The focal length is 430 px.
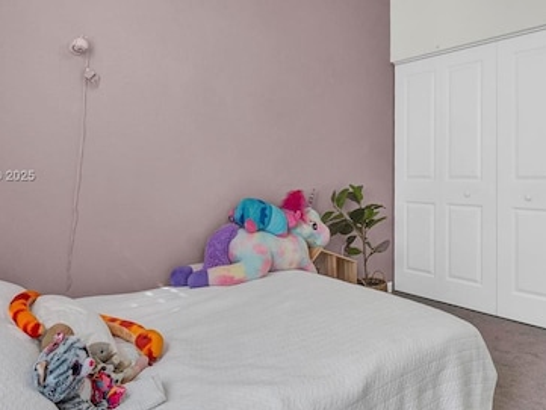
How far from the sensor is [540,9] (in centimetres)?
251

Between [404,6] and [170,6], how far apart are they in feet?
6.51

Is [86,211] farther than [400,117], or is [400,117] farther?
[400,117]

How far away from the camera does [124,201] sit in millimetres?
2379

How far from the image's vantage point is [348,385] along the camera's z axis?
4.02 ft

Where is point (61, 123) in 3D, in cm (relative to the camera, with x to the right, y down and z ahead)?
(-99, -40, 219)

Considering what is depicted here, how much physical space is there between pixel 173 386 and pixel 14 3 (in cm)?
183

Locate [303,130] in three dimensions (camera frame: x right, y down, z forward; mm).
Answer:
(228, -528, 3032)

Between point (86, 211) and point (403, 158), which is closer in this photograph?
point (86, 211)

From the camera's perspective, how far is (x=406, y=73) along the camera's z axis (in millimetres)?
3486

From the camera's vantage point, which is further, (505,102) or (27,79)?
(505,102)

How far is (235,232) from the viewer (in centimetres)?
252

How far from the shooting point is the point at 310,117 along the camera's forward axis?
3.07 meters

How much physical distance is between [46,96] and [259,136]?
1.19m

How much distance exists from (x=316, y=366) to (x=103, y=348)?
61 centimetres

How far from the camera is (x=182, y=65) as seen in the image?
2.50 m

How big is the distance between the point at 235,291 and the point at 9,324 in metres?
0.98

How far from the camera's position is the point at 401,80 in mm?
3524

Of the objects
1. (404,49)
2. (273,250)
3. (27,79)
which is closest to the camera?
(27,79)

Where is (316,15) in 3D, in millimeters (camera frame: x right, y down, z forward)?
(328, -1373, 3040)

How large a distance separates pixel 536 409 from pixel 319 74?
7.79ft

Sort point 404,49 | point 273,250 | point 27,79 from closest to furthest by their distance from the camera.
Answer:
point 27,79, point 273,250, point 404,49

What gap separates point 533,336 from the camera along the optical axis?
8.45 feet
